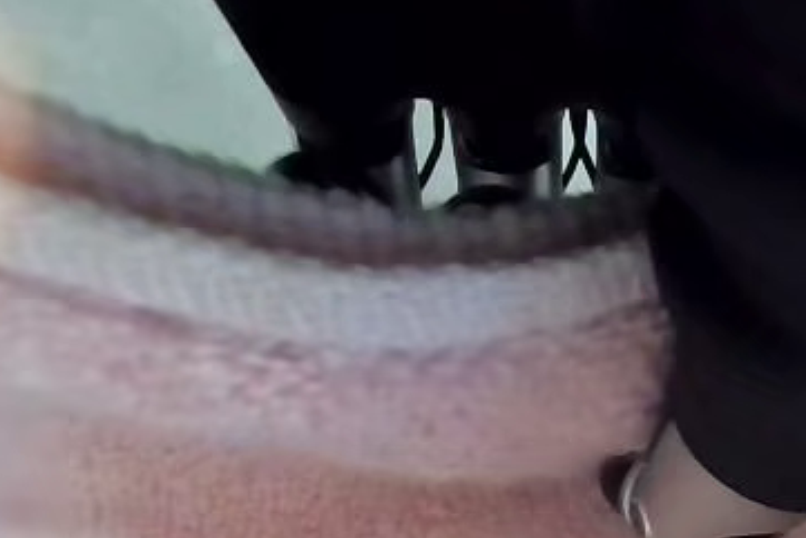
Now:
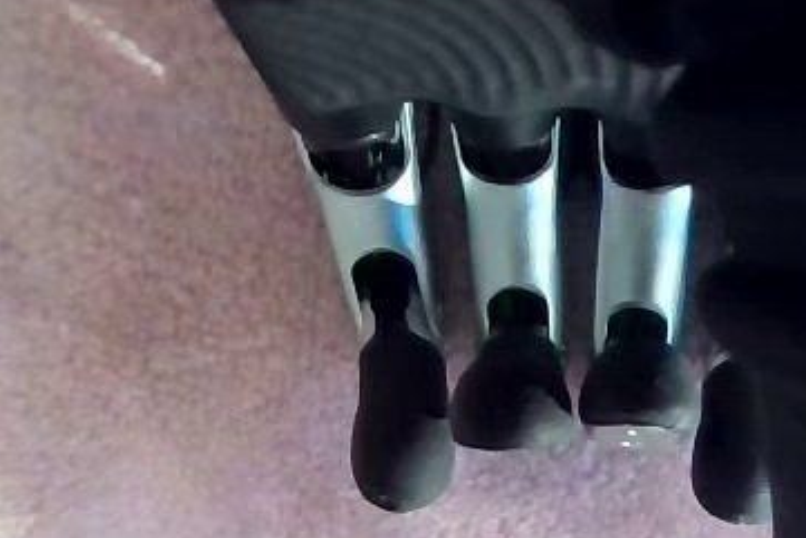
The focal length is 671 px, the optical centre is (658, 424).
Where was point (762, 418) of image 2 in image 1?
on the gripper
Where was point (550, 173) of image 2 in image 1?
on the gripper
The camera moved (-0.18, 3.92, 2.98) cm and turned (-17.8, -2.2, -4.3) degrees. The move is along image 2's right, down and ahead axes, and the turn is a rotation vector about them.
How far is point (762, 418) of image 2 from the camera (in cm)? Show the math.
Match in image 1: it moves with the camera, so can't triangulate
Estimated depth ≈ 6.4 cm
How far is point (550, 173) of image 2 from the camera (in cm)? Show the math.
Match in image 1: it moves with the camera, so can't triangulate
Estimated depth ≈ 12.2 cm
